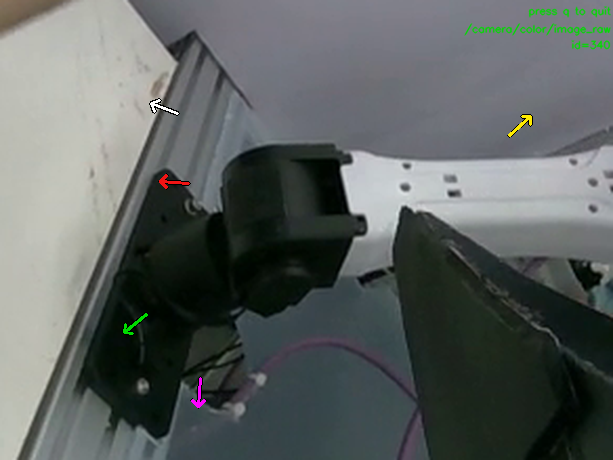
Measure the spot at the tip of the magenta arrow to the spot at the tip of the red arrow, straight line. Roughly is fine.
About 166 mm.
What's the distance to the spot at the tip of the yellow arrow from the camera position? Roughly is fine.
About 805 mm.
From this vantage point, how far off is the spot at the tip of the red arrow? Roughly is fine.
About 610 mm.
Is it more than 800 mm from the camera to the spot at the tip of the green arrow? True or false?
False.
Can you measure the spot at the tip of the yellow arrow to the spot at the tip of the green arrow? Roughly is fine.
About 477 mm.
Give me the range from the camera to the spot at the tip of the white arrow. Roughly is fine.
About 661 mm.
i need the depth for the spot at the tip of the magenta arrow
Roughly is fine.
About 558 mm.
